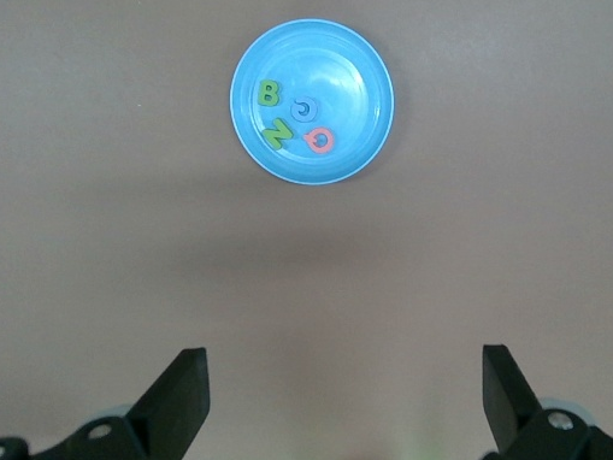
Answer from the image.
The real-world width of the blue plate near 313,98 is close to 20cm.
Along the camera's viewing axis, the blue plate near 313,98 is 58cm out.
